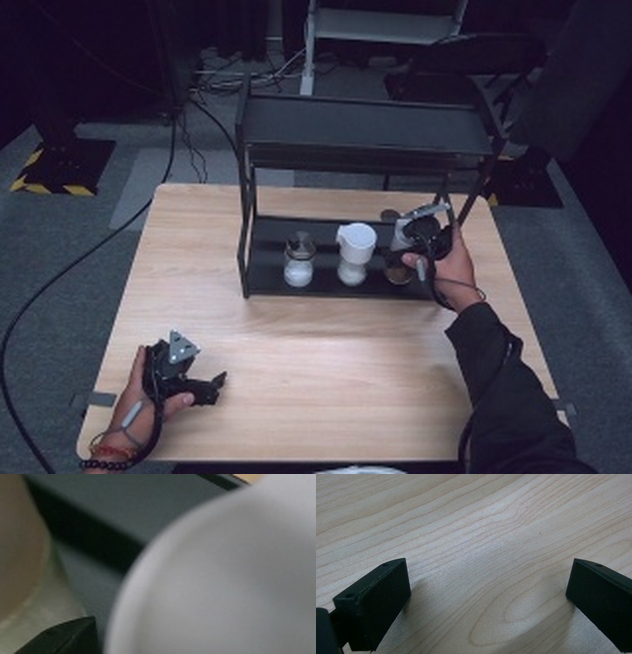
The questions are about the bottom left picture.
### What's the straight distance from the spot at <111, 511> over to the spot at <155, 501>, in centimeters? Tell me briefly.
Close to 3.0cm.

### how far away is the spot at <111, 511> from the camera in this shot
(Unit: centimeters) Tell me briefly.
Somewhere near 26.3cm.

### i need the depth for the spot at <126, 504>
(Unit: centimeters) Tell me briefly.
Close to 26.5cm.

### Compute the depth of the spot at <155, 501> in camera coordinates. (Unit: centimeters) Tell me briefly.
26.5cm, roughly.

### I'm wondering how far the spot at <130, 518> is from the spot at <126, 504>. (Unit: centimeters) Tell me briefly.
Estimated: 1.1cm.

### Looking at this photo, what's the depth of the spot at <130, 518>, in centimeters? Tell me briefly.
About 26.0cm.

